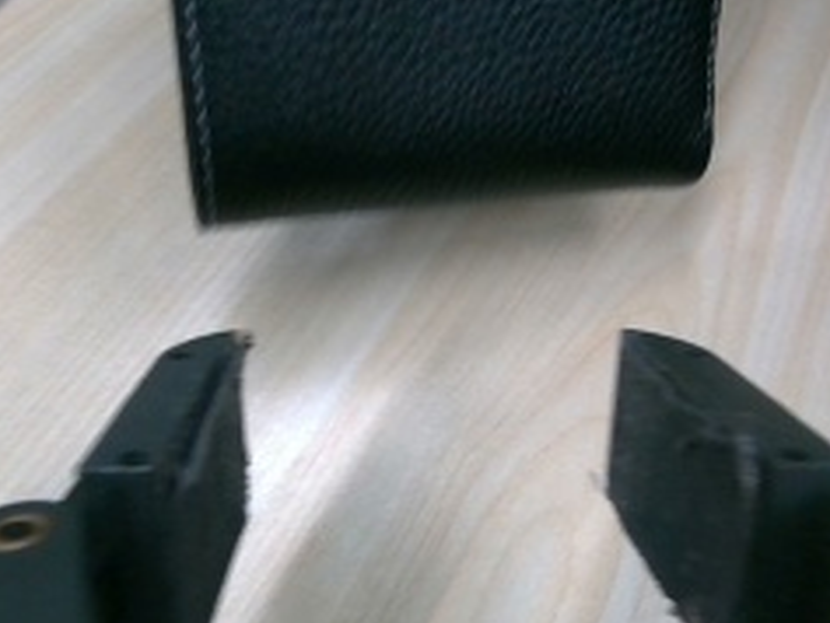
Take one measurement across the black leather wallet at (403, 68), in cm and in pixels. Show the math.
Physical size: about 9.9 cm
Opposite edges: (180, 68), (712, 68)
Size in the image = 712 - 180 = 532 px
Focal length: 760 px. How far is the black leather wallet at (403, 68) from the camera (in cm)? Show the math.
Distance from the camera = focal length * physical size / size in the image = 760 * 9.9 / 532 = 14.1 cm
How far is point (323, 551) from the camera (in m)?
0.137
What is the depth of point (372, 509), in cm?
14.0
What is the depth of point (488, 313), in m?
0.161
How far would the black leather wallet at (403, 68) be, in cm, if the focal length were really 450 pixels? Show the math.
Distance from the camera = focal length * physical size / size in the image = 450 * 9.9 / 532 = 8.4 cm
